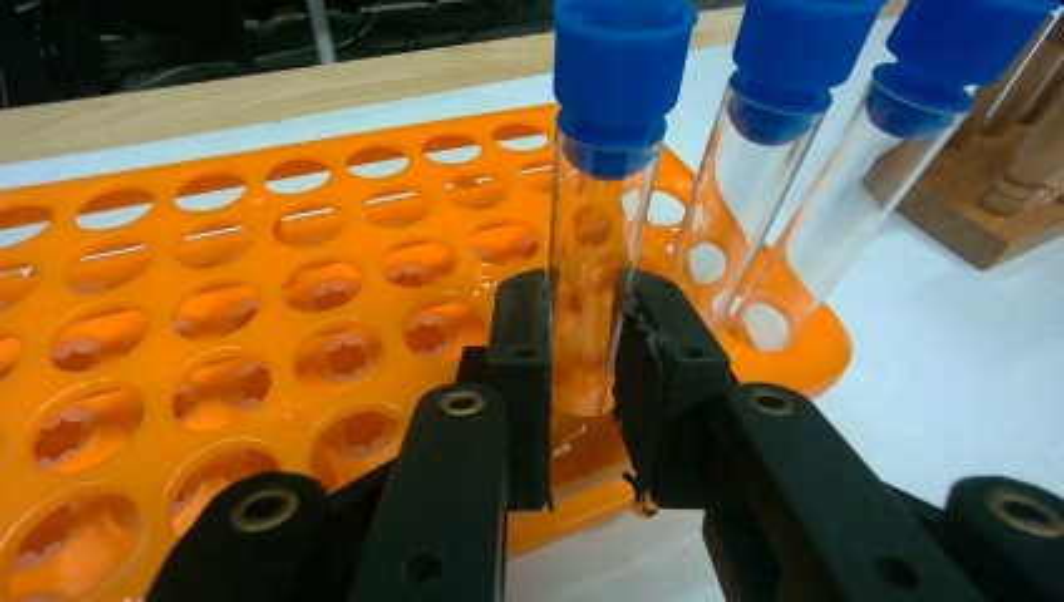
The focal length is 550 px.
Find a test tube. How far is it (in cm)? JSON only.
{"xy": [799, 41], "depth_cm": 6.7}
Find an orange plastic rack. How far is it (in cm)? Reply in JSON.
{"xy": [244, 294], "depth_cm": 12.5}
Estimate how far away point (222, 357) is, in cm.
11.2
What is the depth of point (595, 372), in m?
0.09
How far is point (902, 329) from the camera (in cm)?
19.2
